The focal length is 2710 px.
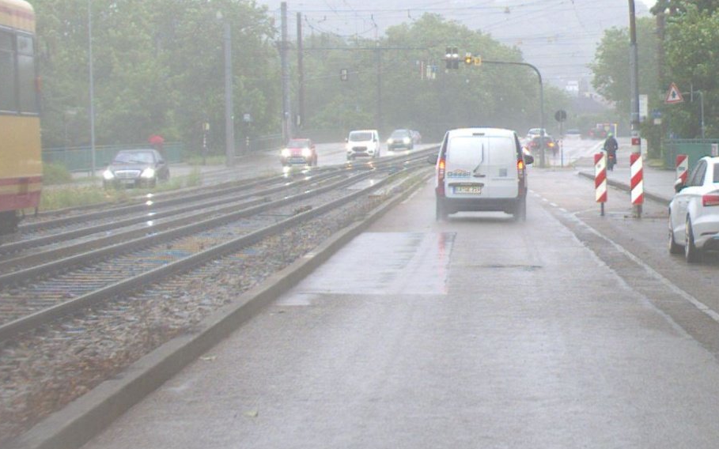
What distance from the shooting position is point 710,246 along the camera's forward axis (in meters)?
34.6

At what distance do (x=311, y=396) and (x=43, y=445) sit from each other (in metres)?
3.80

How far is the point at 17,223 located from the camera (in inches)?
1423

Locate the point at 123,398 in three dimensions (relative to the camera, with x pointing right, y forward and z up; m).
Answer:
(-1.26, 14.69, -0.93)

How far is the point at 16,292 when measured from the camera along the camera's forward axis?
27378mm

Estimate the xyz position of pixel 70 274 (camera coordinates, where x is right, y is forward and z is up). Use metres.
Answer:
(-3.26, 30.88, -0.56)

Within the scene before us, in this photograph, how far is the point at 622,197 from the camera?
56.8 m

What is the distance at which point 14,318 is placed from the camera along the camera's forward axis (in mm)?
23537

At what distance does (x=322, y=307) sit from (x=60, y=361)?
643cm

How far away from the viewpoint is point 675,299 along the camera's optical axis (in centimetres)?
2620

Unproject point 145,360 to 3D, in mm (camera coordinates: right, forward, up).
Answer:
(-1347, 17242, -858)

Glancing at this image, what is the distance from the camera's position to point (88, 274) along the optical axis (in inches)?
1234

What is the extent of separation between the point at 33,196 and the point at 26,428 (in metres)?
22.4

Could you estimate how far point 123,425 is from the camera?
46.7ft

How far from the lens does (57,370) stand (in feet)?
58.1

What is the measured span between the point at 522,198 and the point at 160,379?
35.5m
